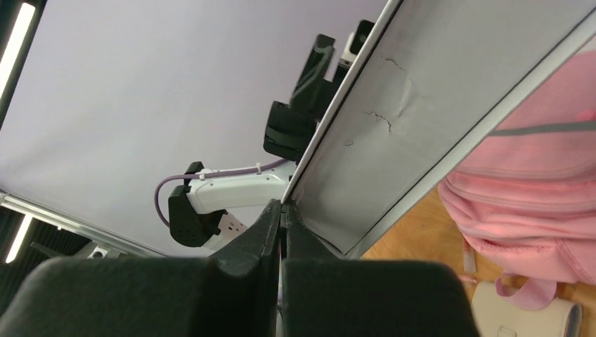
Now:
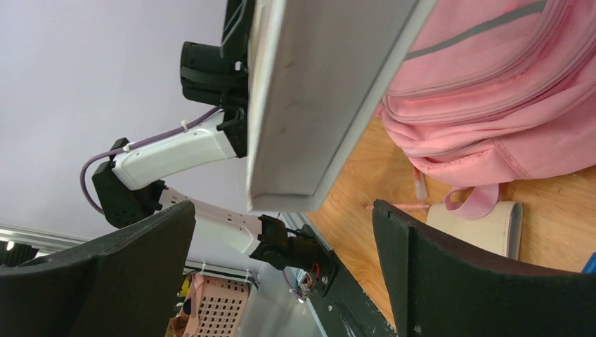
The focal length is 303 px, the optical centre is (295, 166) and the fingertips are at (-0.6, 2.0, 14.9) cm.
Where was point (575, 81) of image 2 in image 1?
out of view
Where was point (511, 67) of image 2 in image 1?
[584, 174]
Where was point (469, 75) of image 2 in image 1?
[538, 171]
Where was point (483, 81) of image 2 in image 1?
[553, 180]
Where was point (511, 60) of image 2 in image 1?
[585, 168]
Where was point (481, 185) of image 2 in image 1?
[537, 278]
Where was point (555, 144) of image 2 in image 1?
out of view
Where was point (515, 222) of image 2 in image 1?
[573, 325]
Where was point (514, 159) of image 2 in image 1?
[577, 262]
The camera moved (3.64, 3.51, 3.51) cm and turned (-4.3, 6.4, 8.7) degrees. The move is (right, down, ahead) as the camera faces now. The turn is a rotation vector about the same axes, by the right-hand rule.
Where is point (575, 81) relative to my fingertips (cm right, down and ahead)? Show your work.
Same point in image 1: out of view, so can't triangulate
Depth: about 23.5 cm
Right of the camera: about 22.0 cm
Down from the camera: about -6.7 cm
Offset = (right, down, depth) - fingertips = (22.0, -6.7, 23.5) - (-0.6, 2.0, 14.9) = (22.6, -8.7, 8.6) cm
Between the fingers? no
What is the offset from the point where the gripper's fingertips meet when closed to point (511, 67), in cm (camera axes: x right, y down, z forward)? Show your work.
Same point in image 1: (584, 174)
Lens distortion: small
Without the rotation = (584, 174) rotated by (4.3, -6.4, -8.7) degrees = (523, 114)
Parallax in y = 114 - 67 = 47 px
Pixels from centre = 114 - 166 = -52 px
Depth = (focal length * move down - pixels from centre * move ahead) / parallax = (303 * 3.51 - (-52) * 3.51) / 47 = (1063.53 - (-182.52)) / 47 = 1246.05 / 47 = 26.5 cm
Right of the camera: about 19.2 cm
Down from the camera: about -8.8 cm
Offset = (right, down, depth) - fingertips = (19.2, -8.8, 26.5) - (-0.6, 2.0, 14.9) = (19.8, -10.8, 11.6) cm
Between the fingers? no
